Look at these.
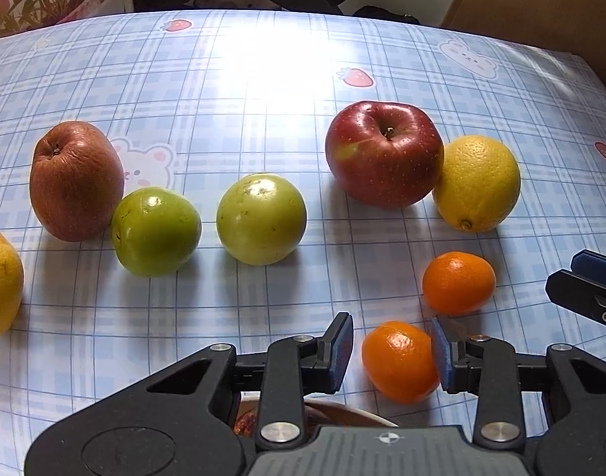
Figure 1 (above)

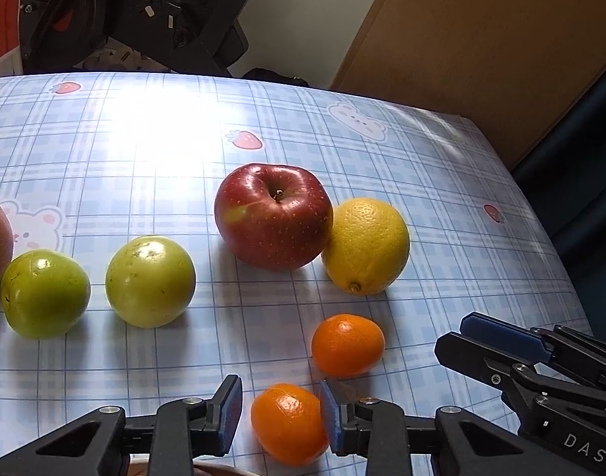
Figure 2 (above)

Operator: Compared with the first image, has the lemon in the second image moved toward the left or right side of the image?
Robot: Left.
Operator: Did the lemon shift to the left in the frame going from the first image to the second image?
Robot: Yes.
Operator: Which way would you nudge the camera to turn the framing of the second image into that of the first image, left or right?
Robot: Left.
